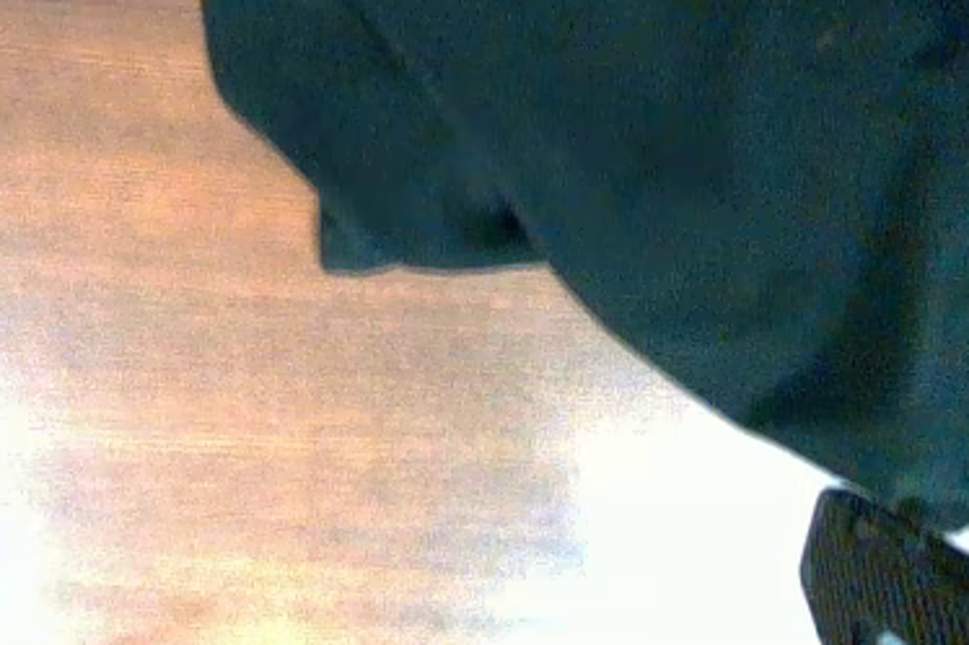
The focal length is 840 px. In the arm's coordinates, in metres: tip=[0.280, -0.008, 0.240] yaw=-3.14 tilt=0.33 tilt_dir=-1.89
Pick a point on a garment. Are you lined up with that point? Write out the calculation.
Garment: at (744, 42)
Going straight down, the gripper lands at: (335, 231)
Offset right in the image ≈ 0.170 m
Offset up in the image ≈ 0.079 m
Image right, in the arm's axes = (cos(yaw), sin(yaw)) = (cos(-3.14), sin(-3.14)) = (-1.000, -0.002)
Image up, in the arm's axes = (-sin(yaw), cos(yaw)) = (0.002, -1.000)
Move = offset right × image right + offset up × image up = 0.170 × (-1.000, -0.002) + 0.079 × (0.002, -1.000) = (-0.170, -0.079) m
New position = tip + move = (0.280, -0.008) + (-0.170, -0.079) = (0.110, -0.087) m
Length of the move = √((-0.170)² + (-0.079)²) = 0.187 m
Lined up (within 0.02 m)? 0.187 ≥ 0.02, so no
